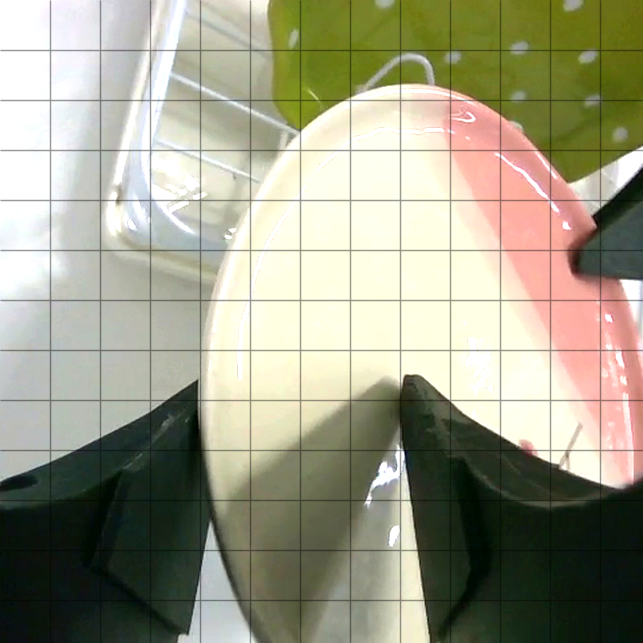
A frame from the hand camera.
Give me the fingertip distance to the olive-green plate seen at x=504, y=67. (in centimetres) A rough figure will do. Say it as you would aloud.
sixteen centimetres
